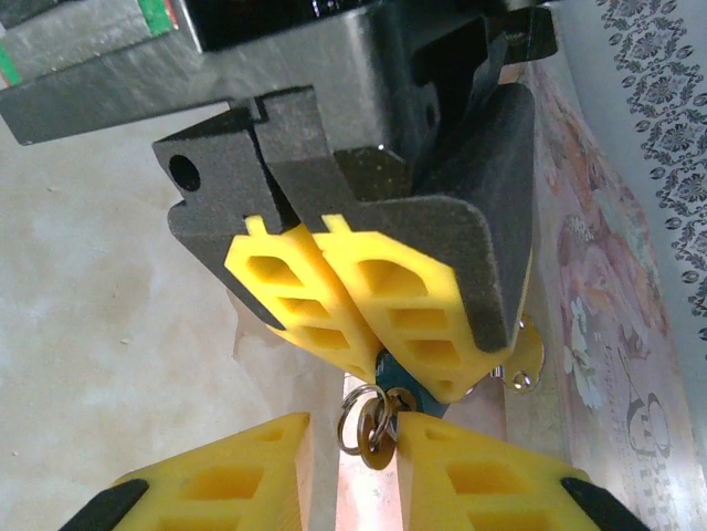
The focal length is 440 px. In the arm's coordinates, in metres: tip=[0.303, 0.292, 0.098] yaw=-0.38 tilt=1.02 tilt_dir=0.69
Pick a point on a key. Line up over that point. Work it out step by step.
Key: at (376, 440)
Where the gripper would land: (356, 434)
Offset right in the picture ≈ 0.000 m
Offset up in the picture ≈ -0.001 m
Picture right, in the arm's axes = (cos(yaw), sin(yaw)) = (cos(-0.38), sin(-0.38)) = (0.929, -0.371)
Picture up, in the arm's axes = (-sin(yaw), cos(yaw)) = (0.371, 0.929)
Move = offset right × picture right + offset up × picture up = 0.000 × (0.929, -0.371) + (-0.001) × (0.371, 0.929) = (0.000, -0.001) m
New position = tip + move = (0.303, 0.292) + (0.000, -0.001) = (0.303, 0.291) m
Distance to move = √(0.000² + (-0.001)²) = 0.001 m
Lined up to begin with (within 0.02 m)? 0.001 < 0.02, so yes
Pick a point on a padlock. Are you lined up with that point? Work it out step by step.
Padlock: at (394, 382)
Where the gripper would land: (356, 434)
Offset right in the picture ≈ 0.006 m
Offset up in the picture ≈ 0.011 m
Picture right, in the arm's axes = (cos(yaw), sin(yaw)) = (cos(-0.38), sin(-0.38)) = (0.929, -0.371)
Picture up, in the arm's axes = (-sin(yaw), cos(yaw)) = (0.371, 0.929)
Move = offset right × picture right + offset up × picture up = 0.006 × (0.929, -0.371) + 0.011 × (0.371, 0.929) = (0.010, 0.008) m
New position = tip + move = (0.303, 0.292) + (0.010, 0.008) = (0.313, 0.300) m
Distance to move = √(0.010² + 0.008²) = 0.013 m
Lined up (within 0.02 m)? 0.013 < 0.02, so yes
